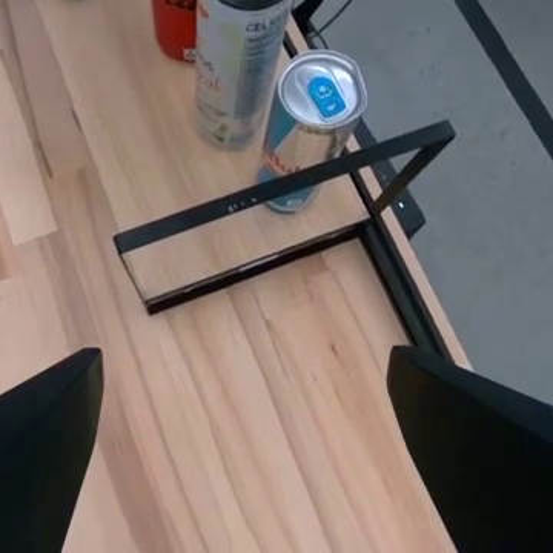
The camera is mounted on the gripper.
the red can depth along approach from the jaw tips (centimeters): 36
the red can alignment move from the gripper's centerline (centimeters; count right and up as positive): -3, 9
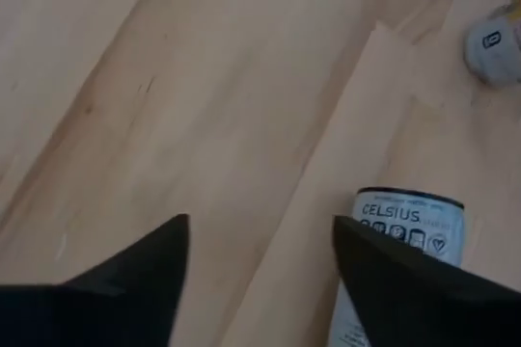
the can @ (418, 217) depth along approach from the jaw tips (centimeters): 4
